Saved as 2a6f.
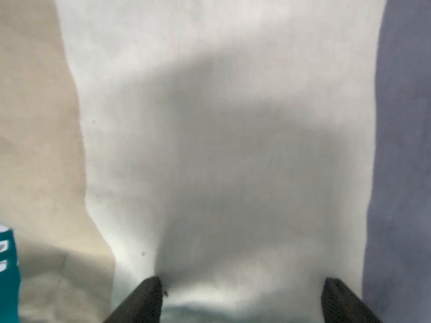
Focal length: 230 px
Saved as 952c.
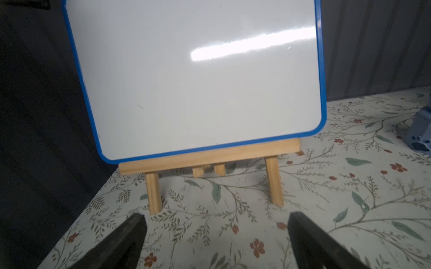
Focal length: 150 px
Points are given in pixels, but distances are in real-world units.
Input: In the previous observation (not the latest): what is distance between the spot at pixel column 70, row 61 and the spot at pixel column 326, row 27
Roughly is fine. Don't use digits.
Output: Nine centimetres.
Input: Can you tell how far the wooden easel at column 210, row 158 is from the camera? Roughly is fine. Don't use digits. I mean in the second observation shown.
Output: Eighteen centimetres.
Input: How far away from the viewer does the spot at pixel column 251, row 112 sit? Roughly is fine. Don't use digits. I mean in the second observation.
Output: Nineteen centimetres.
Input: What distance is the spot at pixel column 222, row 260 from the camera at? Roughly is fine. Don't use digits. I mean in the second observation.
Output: Seventeen centimetres.
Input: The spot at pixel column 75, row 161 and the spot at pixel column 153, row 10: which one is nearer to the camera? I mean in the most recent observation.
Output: The spot at pixel column 153, row 10.
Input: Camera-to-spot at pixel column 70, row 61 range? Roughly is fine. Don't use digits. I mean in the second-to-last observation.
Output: Nine centimetres.
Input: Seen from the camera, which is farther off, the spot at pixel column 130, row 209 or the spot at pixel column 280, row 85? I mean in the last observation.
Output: The spot at pixel column 130, row 209.
